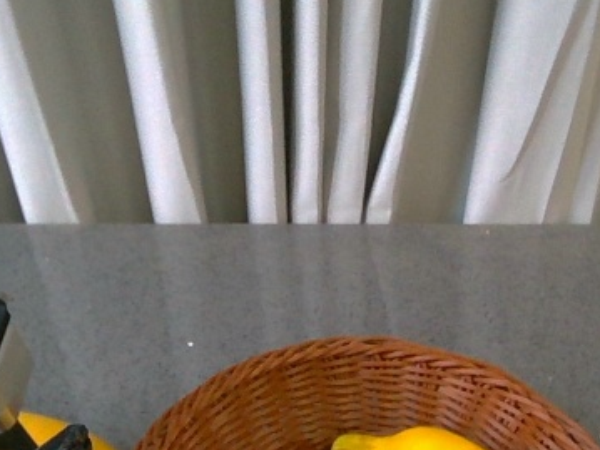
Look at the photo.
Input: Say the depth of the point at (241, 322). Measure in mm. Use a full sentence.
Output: Along the camera's viewing axis, the point at (241, 322) is 535 millimeters out.
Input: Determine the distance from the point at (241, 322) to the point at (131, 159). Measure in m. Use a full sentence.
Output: distance from the point at (241, 322) to the point at (131, 159) is roughly 0.256 meters
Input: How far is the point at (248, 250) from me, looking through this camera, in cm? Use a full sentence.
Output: The z-distance from the camera to the point at (248, 250) is 64.3 centimeters.
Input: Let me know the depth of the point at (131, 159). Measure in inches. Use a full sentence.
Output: The camera is separated from the point at (131, 159) by 27.7 inches.
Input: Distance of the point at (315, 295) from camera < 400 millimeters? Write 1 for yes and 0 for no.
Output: 0
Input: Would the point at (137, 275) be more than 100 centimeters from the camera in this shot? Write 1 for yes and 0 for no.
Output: 0
